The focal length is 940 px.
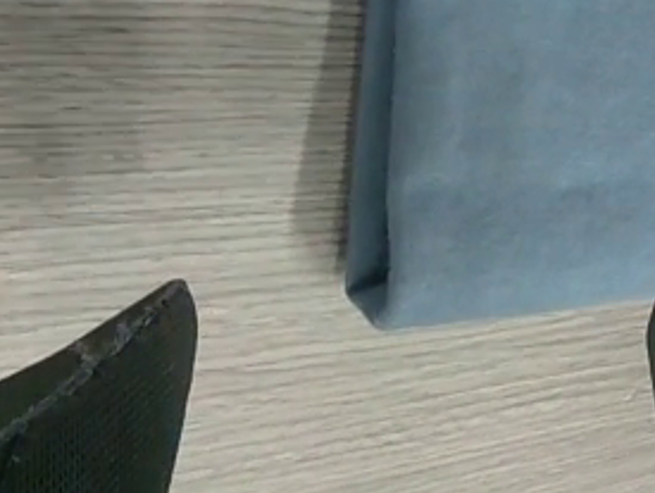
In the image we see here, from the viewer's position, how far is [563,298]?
19.5cm

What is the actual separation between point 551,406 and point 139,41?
149 millimetres

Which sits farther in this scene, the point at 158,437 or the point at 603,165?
the point at 603,165

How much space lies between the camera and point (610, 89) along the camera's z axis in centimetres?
18.0

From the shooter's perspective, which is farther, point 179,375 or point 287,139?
point 287,139

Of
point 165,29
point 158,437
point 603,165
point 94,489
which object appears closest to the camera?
point 94,489

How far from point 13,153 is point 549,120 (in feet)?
0.32

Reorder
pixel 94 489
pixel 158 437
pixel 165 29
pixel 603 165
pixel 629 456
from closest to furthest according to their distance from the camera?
pixel 94 489
pixel 158 437
pixel 165 29
pixel 603 165
pixel 629 456

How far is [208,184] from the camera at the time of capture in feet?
0.60

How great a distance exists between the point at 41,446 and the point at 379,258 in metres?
0.10

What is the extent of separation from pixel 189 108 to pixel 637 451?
0.18 m

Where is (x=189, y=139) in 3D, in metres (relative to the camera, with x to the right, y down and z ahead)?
(-0.025, -0.020, 0.176)

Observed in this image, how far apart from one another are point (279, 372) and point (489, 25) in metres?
0.09

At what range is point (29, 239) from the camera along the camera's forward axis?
0.17m

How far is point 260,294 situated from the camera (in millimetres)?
198

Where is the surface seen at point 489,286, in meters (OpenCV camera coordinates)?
(0.033, 0.008, 0.187)

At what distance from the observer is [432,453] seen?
0.795 feet

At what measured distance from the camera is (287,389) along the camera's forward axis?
8.41 inches

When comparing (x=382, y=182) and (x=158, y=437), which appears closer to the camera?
(x=158, y=437)

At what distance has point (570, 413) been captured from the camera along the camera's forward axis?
10.06 inches

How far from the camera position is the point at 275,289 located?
19.9cm

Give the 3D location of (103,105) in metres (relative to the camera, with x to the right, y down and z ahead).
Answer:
(-0.038, -0.025, 0.167)
